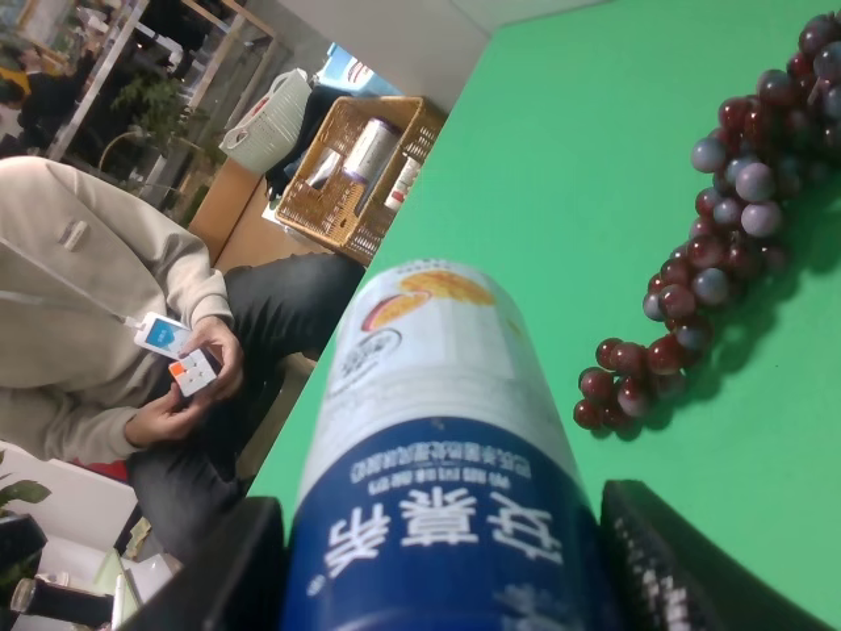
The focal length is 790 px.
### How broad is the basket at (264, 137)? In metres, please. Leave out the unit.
0.090

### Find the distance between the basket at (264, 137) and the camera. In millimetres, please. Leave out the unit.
1405

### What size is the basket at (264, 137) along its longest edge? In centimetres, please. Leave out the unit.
19.2

